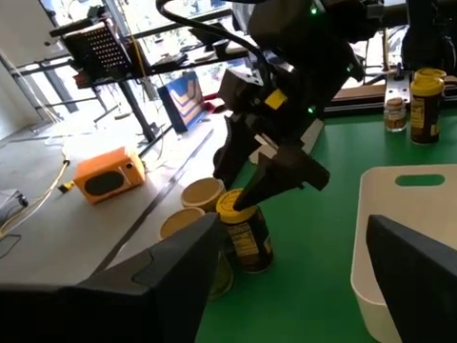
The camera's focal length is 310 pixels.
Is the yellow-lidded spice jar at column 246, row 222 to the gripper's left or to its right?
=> left
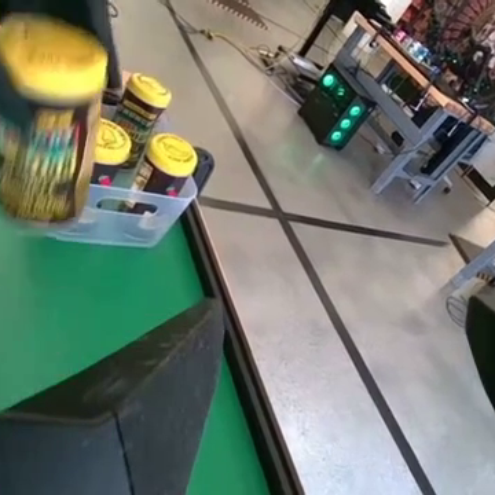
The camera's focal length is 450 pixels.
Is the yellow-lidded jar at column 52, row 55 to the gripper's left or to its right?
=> left
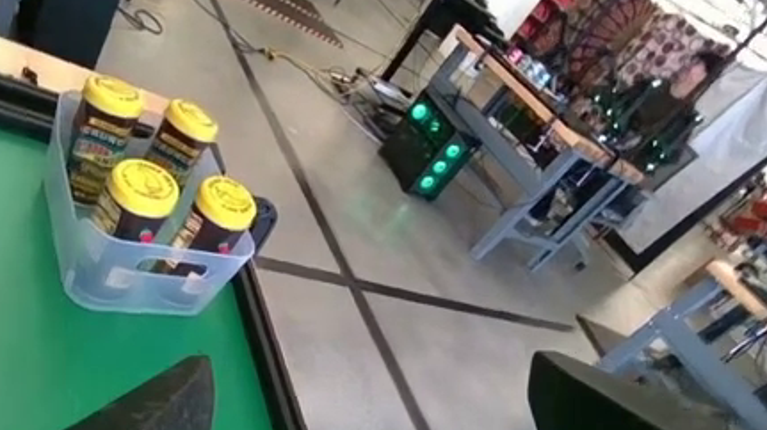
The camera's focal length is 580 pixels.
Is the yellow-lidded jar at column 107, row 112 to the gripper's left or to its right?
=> left
